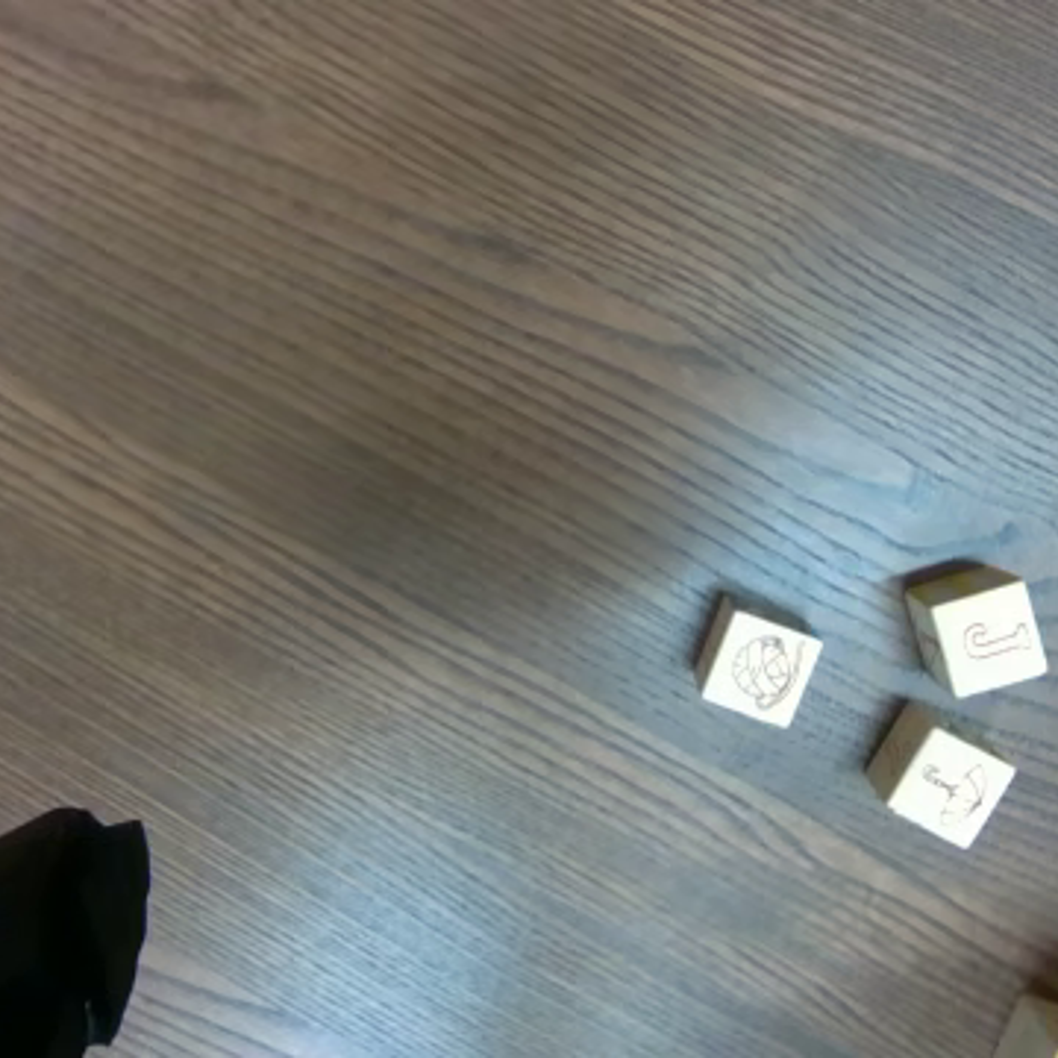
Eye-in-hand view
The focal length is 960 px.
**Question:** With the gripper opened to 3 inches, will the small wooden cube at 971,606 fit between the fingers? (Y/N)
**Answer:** Y.

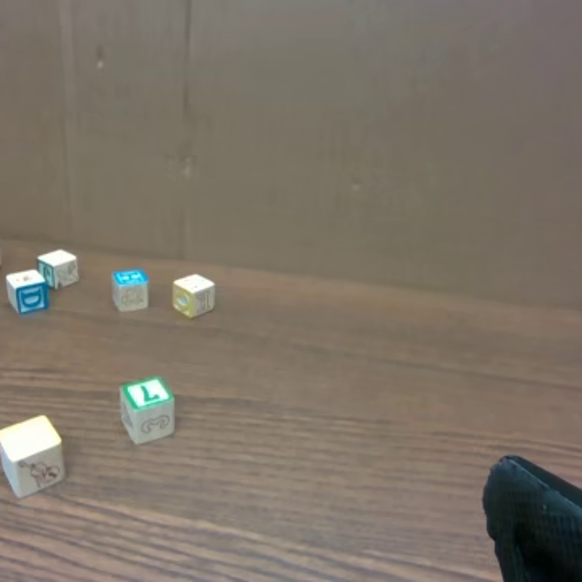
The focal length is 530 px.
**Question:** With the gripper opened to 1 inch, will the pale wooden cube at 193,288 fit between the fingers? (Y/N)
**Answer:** N.

